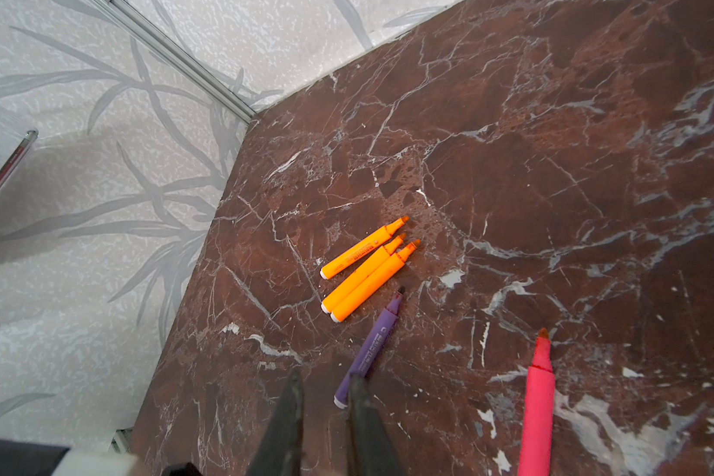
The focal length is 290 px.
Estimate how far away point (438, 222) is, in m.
0.299
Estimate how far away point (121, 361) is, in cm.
58.9
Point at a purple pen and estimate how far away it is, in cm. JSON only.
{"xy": [382, 328], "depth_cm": 28.0}
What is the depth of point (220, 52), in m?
0.657
